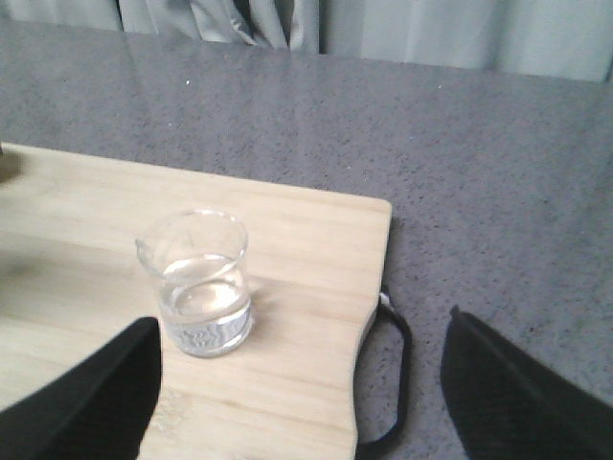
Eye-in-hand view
Q1. I'm aiming for the black handle seen at (386,440): left or right from here?
A1. Right

Q2. How far does the hand need to go straight ahead to be even with the black handle seen at (386,440)?
A2. Around 6.2 centimetres

